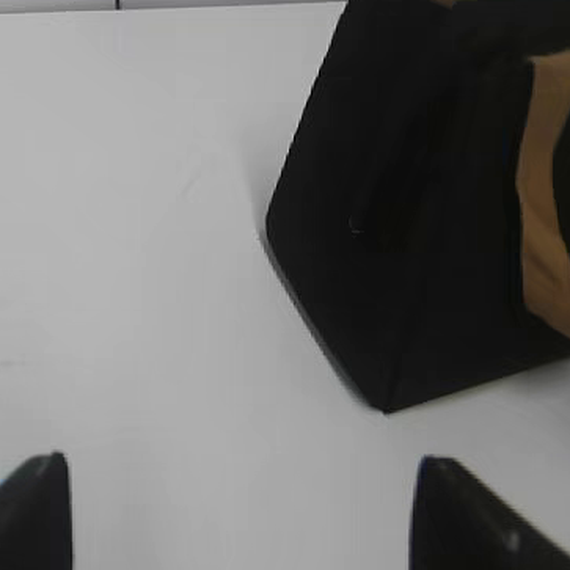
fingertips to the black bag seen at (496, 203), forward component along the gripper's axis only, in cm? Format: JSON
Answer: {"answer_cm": 21.6}
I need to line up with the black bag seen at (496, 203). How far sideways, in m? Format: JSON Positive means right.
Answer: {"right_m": 0.107}
